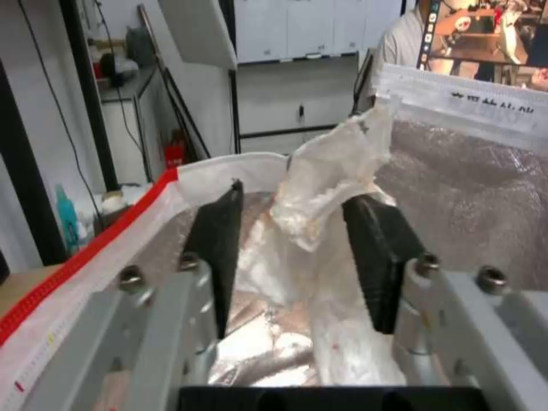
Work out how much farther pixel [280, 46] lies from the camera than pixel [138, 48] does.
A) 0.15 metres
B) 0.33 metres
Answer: B
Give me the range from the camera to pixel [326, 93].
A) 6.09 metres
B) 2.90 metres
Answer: B
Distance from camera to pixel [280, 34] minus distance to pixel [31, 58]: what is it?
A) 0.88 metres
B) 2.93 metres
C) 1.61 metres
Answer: C
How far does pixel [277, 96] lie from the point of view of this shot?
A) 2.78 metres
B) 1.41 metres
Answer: A
